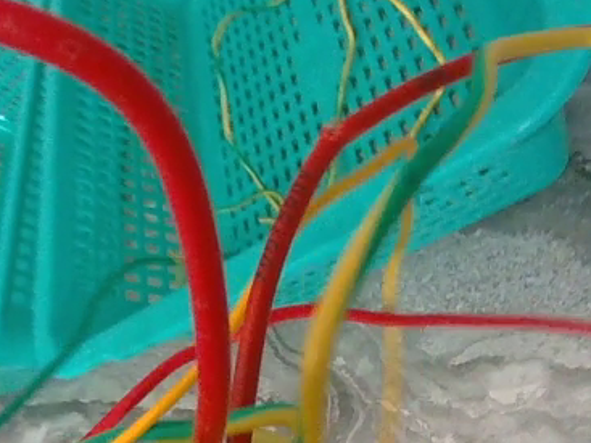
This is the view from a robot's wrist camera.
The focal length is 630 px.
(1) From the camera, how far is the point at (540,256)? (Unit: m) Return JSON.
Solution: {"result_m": 0.262}
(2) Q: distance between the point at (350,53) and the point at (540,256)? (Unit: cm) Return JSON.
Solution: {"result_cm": 15.3}
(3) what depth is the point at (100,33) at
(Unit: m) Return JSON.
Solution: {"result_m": 0.419}
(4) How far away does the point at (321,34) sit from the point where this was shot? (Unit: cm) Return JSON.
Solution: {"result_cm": 38.0}
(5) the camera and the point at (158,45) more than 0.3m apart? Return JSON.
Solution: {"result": true}
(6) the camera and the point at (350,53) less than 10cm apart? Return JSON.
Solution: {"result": false}
